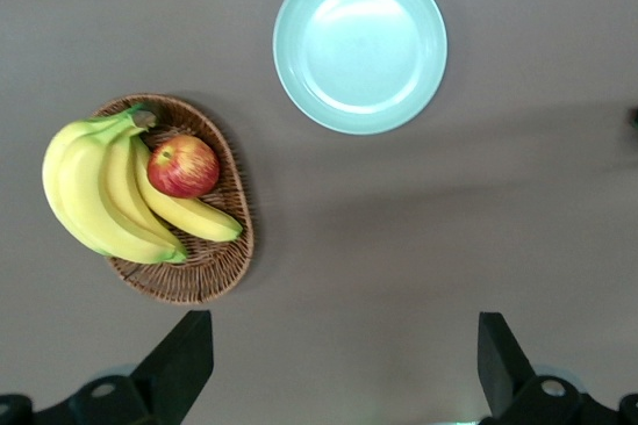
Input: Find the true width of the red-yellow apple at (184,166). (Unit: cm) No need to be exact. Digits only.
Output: 8
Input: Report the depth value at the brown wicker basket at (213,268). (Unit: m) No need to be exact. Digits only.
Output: 0.59
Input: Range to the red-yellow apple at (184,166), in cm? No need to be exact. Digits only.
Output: 51
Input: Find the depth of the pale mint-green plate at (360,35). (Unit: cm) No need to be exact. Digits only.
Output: 53
